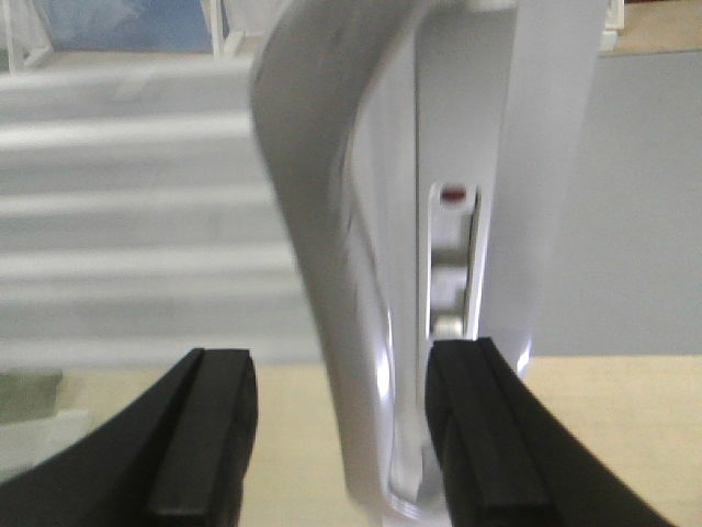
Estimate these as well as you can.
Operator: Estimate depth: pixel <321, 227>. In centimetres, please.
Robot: Maybe 11.4cm.
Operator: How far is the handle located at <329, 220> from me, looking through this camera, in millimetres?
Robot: It's about 113mm away.
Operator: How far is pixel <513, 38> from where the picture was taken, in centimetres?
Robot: 10.6cm.
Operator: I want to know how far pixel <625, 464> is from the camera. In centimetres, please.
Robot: I'd estimate 101.7cm.
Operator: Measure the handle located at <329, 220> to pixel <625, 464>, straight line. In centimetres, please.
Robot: Just about 113.3cm.
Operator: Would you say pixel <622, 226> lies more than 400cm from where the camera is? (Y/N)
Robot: N
